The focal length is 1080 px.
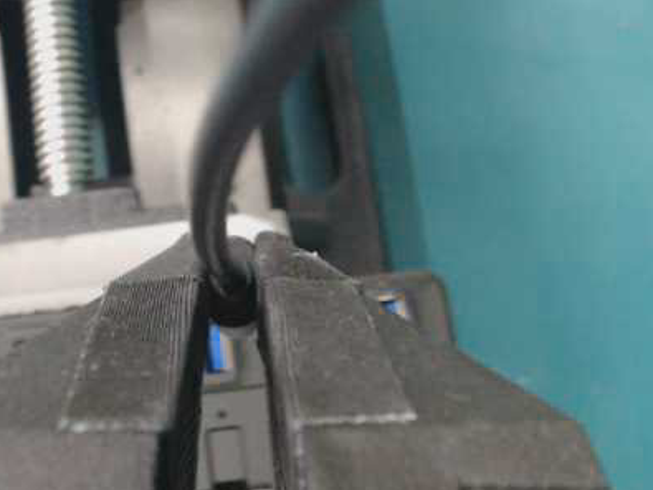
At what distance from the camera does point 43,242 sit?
0.24 meters

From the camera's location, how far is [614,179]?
32.0cm

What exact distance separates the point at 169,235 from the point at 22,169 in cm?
5.7

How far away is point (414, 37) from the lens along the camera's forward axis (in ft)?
1.06

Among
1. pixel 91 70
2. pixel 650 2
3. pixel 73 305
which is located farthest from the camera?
pixel 650 2

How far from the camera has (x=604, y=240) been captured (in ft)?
1.04

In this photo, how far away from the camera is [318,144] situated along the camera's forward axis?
1.025 ft

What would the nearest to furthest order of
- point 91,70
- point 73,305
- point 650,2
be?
1. point 73,305
2. point 91,70
3. point 650,2

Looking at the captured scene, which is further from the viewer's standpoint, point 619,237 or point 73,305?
point 619,237

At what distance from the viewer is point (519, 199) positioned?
316 millimetres

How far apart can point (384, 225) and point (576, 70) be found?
2.98 inches

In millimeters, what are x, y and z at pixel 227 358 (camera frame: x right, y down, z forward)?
(-22, 25, 240)

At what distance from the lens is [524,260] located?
0.31m

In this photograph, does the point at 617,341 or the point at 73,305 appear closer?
the point at 73,305

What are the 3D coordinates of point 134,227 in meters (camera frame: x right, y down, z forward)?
(-0.044, -0.004, 0.246)

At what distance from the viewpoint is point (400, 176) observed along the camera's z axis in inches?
12.32

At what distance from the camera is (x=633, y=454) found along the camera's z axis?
30.5 cm

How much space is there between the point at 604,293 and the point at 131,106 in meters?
0.14

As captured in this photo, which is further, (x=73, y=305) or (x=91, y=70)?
(x=91, y=70)

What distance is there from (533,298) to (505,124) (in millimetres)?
52

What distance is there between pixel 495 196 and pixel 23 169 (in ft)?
0.44

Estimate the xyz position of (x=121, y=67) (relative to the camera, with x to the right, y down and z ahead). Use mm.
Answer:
(-57, -50, 297)

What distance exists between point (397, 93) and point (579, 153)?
5.6cm
